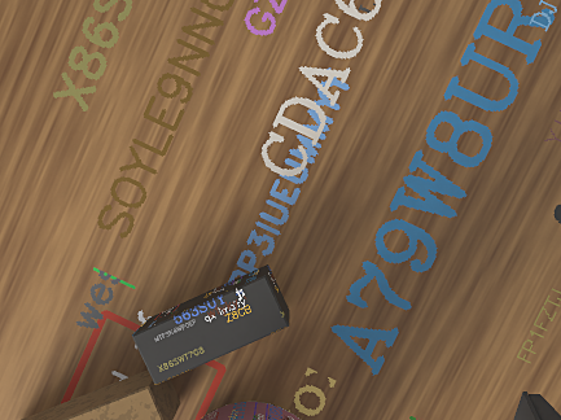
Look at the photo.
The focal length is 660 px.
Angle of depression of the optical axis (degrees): 87°
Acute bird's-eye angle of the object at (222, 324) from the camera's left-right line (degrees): 25°
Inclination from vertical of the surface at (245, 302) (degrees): 90°
